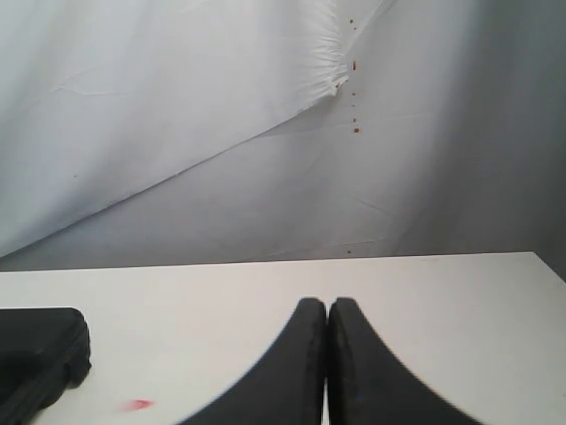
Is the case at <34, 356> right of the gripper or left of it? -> left
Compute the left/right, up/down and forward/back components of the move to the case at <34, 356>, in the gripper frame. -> left 9.5 inches, down 7.2 inches and forward 10.3 inches
